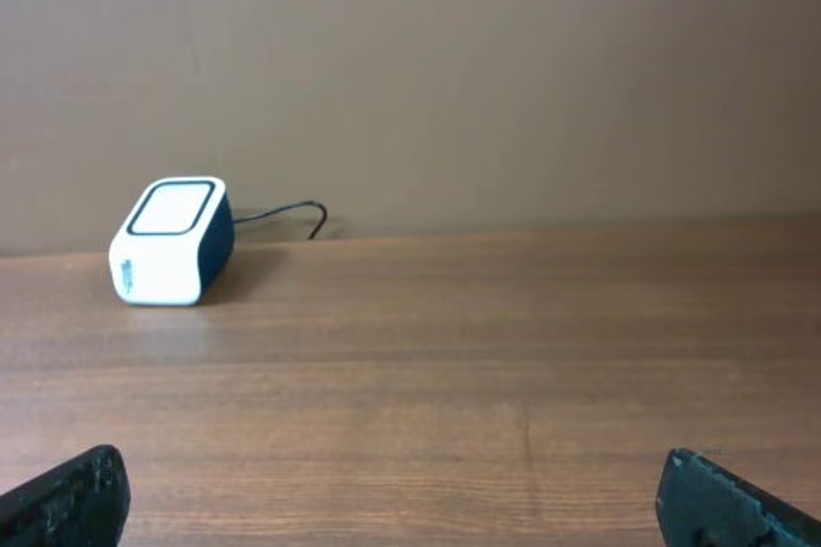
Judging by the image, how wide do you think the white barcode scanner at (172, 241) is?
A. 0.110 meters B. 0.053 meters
A.
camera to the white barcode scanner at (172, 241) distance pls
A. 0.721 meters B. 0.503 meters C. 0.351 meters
B.
